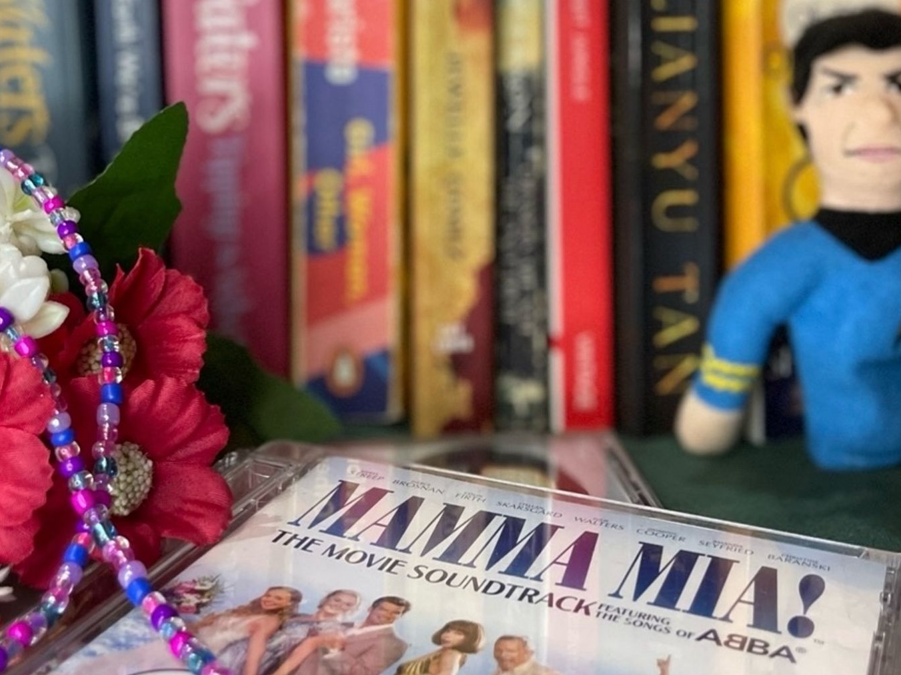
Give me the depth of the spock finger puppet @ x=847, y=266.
The estimated depth of the spock finger puppet @ x=847, y=266 from the camera is 44.0 centimeters.

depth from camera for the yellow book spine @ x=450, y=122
The yellow book spine @ x=450, y=122 appears at a camera distance of 46.9 centimeters.

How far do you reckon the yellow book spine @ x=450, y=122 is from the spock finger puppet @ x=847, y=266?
The estimated distance from the spock finger puppet @ x=847, y=266 to the yellow book spine @ x=450, y=122 is 10.8 centimeters.

